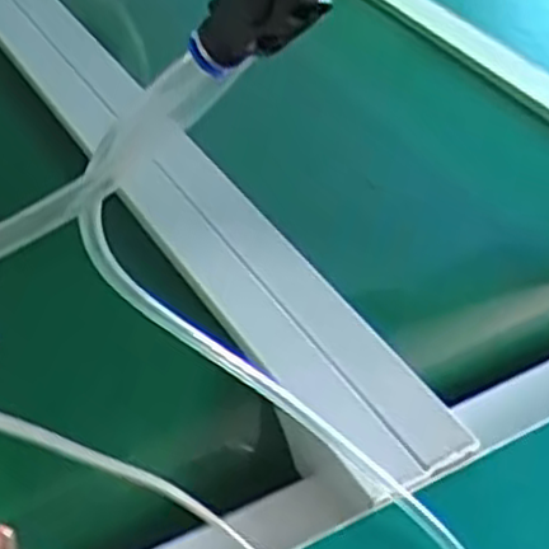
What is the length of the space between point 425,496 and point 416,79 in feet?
1.486

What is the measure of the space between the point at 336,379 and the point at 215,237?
16.3cm

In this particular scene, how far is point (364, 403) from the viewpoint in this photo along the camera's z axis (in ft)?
1.831

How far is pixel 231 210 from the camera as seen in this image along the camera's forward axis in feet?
2.289

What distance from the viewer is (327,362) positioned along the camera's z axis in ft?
1.906

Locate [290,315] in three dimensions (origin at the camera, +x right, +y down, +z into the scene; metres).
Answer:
(0.011, 0.028, 0.613)

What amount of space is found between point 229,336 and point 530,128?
356 mm

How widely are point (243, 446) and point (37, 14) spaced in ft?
1.721

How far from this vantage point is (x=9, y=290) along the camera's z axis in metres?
0.596

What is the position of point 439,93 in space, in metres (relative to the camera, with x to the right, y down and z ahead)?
(0.148, -0.162, 0.841)

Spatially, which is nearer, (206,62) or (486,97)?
(206,62)

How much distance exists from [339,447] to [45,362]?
228mm

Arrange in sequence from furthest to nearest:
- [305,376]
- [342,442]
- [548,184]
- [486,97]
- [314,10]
[486,97] → [548,184] → [305,376] → [342,442] → [314,10]

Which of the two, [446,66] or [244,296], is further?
[446,66]

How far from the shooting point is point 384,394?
559 millimetres

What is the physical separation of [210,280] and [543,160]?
1.023ft

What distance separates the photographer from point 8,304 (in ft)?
1.965

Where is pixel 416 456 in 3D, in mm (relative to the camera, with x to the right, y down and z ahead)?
(82, 106, 527)

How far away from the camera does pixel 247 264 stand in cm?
65.4

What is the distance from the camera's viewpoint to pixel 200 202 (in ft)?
2.321

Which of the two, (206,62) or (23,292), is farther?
(23,292)

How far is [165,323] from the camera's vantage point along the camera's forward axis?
0.446 metres

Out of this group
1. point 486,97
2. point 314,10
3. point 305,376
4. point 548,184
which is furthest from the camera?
point 486,97
